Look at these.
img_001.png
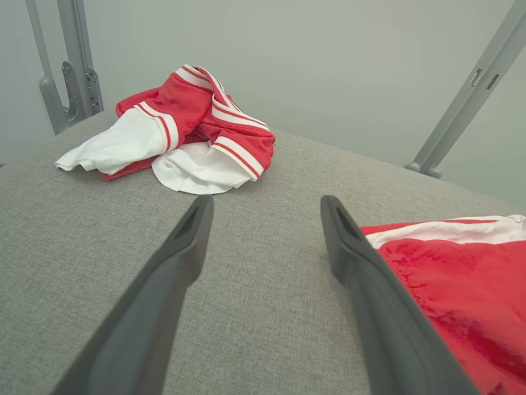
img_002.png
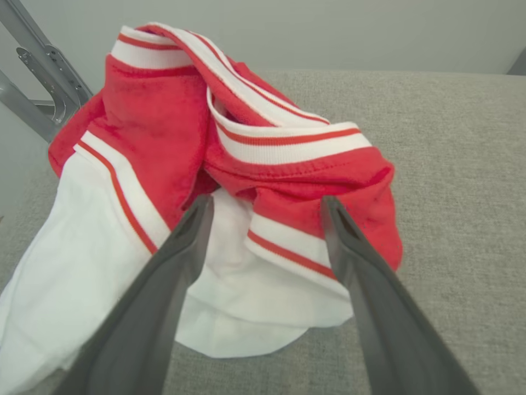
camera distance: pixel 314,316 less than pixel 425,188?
yes

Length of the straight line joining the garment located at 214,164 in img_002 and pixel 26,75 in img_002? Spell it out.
fifty-nine centimetres

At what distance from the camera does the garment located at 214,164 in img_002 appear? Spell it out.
twelve centimetres

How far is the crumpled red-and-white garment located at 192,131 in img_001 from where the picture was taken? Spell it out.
thirty-one centimetres

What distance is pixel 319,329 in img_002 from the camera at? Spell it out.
twelve centimetres

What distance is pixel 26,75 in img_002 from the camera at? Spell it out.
forty-seven centimetres

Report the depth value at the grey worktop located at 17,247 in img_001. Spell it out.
nineteen centimetres

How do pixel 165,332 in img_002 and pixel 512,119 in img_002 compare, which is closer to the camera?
pixel 165,332 in img_002

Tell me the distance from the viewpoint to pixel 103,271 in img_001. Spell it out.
nineteen centimetres

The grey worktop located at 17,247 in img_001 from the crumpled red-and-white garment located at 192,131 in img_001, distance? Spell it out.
twenty centimetres

